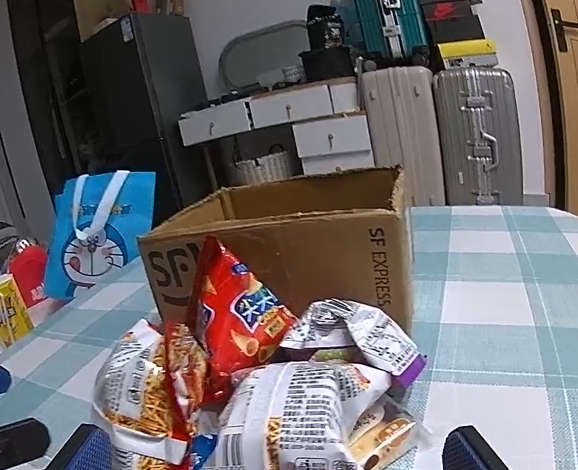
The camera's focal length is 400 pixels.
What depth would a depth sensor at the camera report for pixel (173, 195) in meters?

2.47

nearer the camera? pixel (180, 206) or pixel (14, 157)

pixel (180, 206)

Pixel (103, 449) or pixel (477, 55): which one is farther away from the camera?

pixel (477, 55)

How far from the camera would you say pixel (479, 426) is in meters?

0.20

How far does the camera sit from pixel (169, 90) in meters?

2.36

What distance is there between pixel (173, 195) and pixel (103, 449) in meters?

2.49

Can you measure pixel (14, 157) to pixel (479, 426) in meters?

3.98

